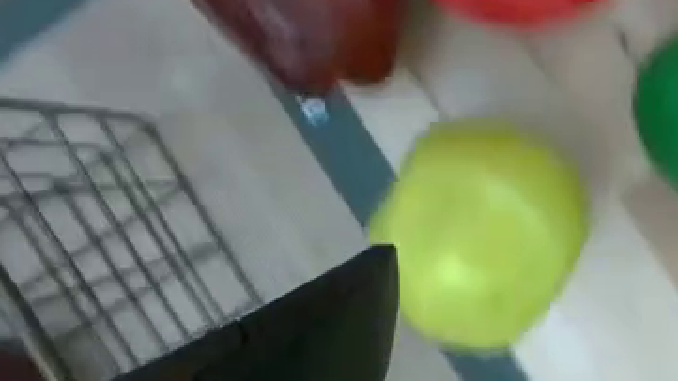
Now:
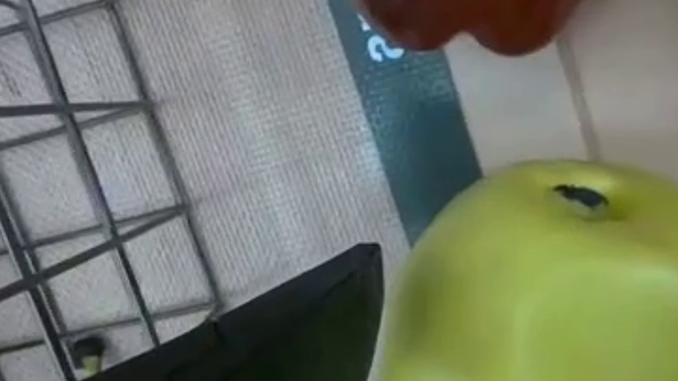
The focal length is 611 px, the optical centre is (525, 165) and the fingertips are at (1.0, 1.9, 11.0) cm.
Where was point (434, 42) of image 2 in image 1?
[325, 90]
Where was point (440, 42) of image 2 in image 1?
[329, 89]
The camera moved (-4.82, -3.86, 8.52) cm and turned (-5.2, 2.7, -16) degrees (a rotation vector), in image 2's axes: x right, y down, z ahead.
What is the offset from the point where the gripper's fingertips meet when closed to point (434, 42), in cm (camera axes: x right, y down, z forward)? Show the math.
Same point in image 1: (325, 90)
Lens distortion: small
Corrected for the turn = (325, 90) rotated by (5.2, -2.7, 16) degrees = (326, -27)
Shift in x = 326 − 434 = -108 px
Pixels from centre = 326 − 525 = -199 px
Depth = (focal length × move right − pixels from centre × move ahead) / shift = (611 × (-4.82) − (-199) × 8.52) / (-108) = (-2945.02 − (-1695.48)) / (-108) = -1249.54 / (-108) = 11.6 cm
Right of the camera = (x − centre x) × depth / focal length = (434 − 525) × 11.6 / 611 = -1.7 cm
Down from the camera = (y − centre y) × depth / focal length = (42 − 165) × 11.6 / 611 = -2.3 cm
From the fingertips = (right, down, depth) − fingertips = (-1.7, -2.3, 11.6) − (1.0, 1.9, 11.0) = (-2.7, -4.2, 0.6) cm
Between the fingers? no
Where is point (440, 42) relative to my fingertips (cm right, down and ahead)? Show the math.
Same point in image 1: (329, 89)
Lens distortion: small
Corrected for the turn = (329, 89) rotated by (5.2, -2.7, 16) degrees = (330, -26)
Shift in x = 330 − 440 = -110 px
Pixels from centre = 330 − 525 = -195 px
Depth = (focal length × move right − pixels from centre × move ahead) / shift = (611 × (-4.82) − (-195) × 8.52) / (-110) = (-2945.02 − (-1661.4)) / (-110) = -1283.62 / (-110) = 11.7 cm
Right of the camera = (x − centre x) × depth / focal length = (440 − 525) × 11.7 / 611 = -1.6 cm
Down from the camera = (y − centre y) × depth / focal length = (42 − 165) × 11.7 / 611 = -2.4 cm
From the fingertips = (right, down, depth) − fingertips = (-1.6, -2.4, 11.7) − (1.0, 1.9, 11.0) = (-2.6, -4.3, 0.7) cm
Between the fingers? no
